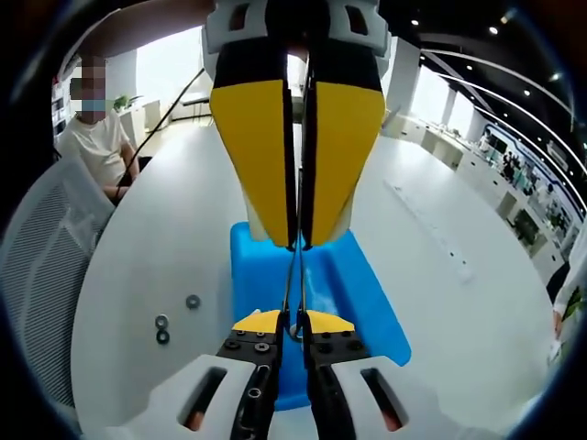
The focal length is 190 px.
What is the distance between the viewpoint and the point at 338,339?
0.243 ft

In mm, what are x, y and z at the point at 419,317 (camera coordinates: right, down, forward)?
(147, 111, 177)

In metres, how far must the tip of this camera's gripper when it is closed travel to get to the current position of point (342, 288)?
0.086

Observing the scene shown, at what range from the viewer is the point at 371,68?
0.140 ft

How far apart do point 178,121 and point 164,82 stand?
1.077m

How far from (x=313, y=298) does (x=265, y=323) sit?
0.365 feet

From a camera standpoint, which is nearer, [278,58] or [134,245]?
[278,58]

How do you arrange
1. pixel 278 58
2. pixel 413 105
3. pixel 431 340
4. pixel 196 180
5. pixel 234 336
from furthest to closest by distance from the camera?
pixel 413 105 > pixel 196 180 > pixel 431 340 > pixel 234 336 > pixel 278 58

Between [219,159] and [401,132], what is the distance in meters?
3.848

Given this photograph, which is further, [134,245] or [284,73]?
[134,245]

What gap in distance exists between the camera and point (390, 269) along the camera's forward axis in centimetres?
22.9

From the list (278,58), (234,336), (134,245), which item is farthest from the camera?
(134,245)

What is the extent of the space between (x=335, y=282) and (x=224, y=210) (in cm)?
18.8

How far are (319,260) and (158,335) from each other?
0.200m

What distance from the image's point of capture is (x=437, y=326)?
6.52 inches

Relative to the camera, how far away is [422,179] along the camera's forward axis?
48.5 centimetres

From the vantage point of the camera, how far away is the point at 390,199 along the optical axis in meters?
0.362

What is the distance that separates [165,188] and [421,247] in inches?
18.29

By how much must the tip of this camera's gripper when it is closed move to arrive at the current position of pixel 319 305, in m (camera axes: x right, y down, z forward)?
(0.020, 0.021, 0.059)

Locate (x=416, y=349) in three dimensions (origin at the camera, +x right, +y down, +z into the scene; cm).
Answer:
(13.1, 13.6, 14.7)

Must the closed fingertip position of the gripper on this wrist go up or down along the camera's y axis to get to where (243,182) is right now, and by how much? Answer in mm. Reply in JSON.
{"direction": "up", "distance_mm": 72}

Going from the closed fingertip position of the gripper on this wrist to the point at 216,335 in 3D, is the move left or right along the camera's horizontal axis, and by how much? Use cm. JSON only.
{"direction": "left", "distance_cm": 7.7}

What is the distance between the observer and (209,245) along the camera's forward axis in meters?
0.225

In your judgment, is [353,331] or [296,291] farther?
[296,291]

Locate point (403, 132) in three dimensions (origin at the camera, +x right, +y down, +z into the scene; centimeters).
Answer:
(209.3, -179.5, 306.3)

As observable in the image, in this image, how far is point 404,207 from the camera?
1.136 feet

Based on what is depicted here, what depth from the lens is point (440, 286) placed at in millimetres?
211
